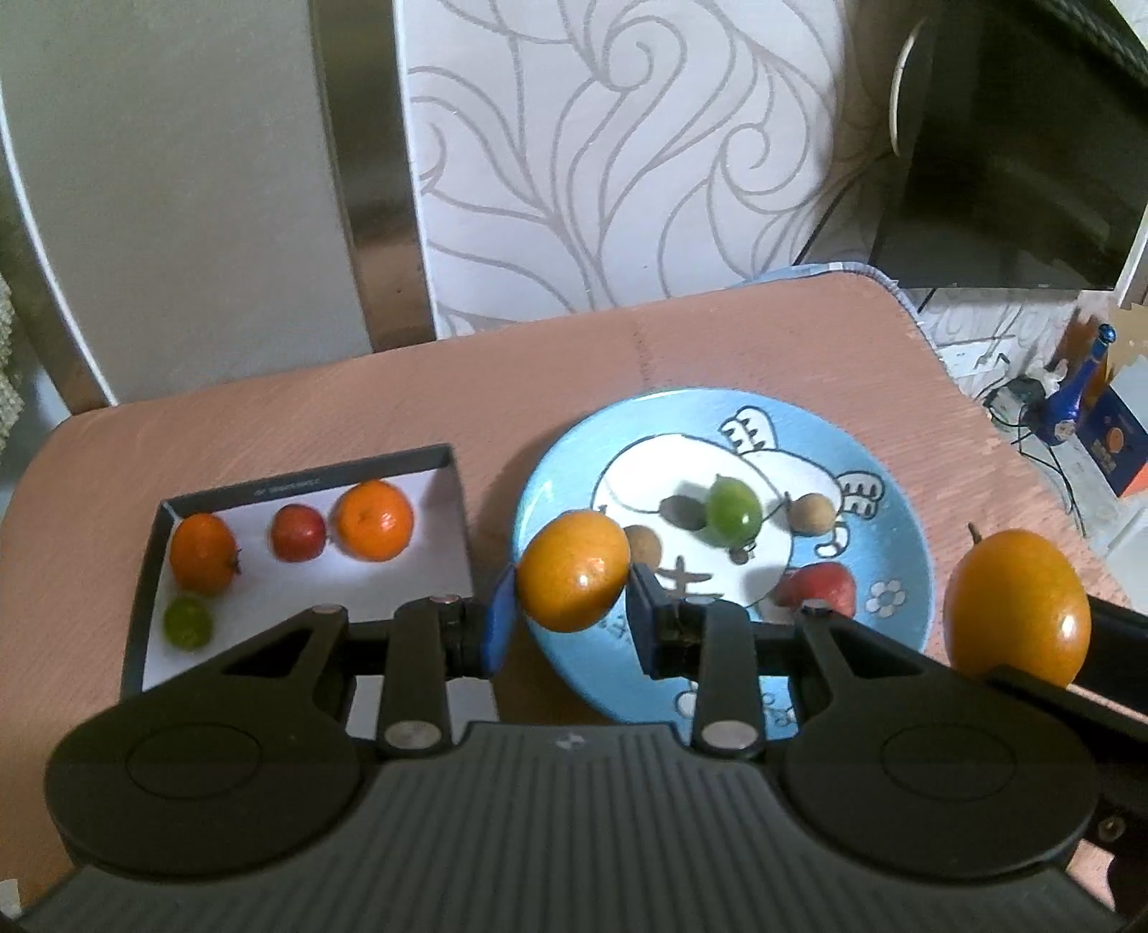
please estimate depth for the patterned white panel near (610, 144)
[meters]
Roughly 0.421 meters.
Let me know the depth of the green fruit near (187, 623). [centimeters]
Roughly 20.5 centimeters.
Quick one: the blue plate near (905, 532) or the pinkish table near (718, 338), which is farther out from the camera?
The pinkish table.
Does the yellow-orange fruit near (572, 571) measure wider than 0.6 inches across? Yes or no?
Yes.
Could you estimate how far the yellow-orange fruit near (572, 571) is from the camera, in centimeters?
Roughly 13.5 centimeters.
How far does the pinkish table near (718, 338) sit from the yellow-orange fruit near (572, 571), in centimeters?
Roughly 30.9 centimeters.
